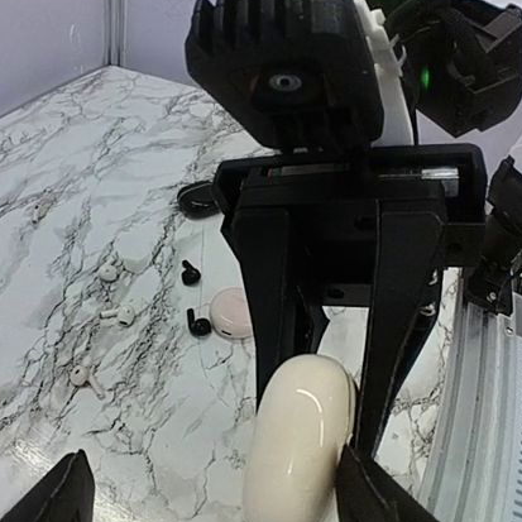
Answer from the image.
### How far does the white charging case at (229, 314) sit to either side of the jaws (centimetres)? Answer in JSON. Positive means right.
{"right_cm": 1.5}

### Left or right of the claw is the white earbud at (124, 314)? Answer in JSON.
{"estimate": "left"}

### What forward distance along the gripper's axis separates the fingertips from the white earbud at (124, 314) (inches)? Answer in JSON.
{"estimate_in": 9.7}

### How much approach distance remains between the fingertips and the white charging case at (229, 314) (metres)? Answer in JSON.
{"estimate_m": 0.249}

